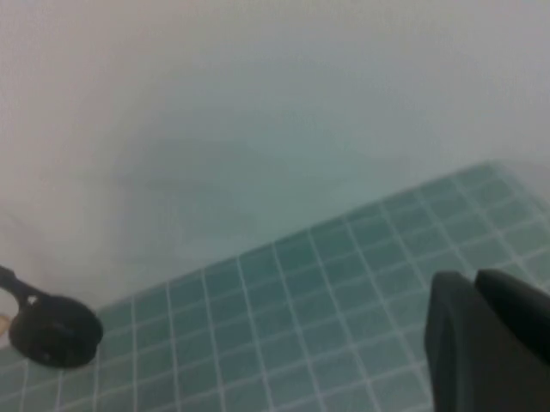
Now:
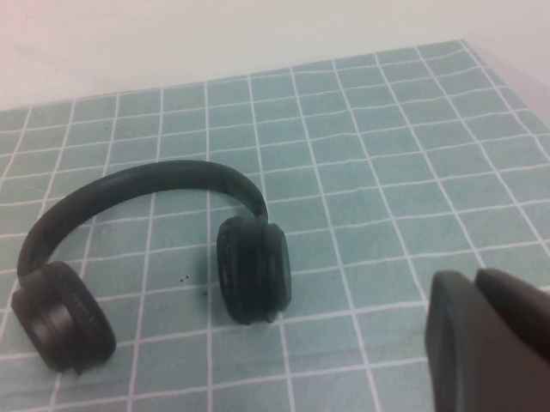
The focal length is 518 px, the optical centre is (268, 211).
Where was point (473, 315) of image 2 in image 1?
on the gripper
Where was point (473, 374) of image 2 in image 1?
on the gripper
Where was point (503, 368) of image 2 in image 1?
on the gripper
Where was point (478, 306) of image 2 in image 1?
on the gripper
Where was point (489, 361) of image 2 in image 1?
on the gripper
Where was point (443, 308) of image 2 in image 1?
on the gripper
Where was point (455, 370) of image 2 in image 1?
on the gripper
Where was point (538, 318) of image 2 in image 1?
on the gripper
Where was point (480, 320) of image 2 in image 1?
on the gripper
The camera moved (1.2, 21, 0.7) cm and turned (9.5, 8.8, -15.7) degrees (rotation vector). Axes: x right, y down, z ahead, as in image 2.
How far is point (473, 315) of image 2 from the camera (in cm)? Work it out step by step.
Match in image 1: it moves with the camera, so can't triangulate
Depth by eye ≈ 9.1 cm
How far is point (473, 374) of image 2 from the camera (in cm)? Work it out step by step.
Match in image 1: it moves with the camera, so can't triangulate
Depth by eye ≈ 7.1 cm
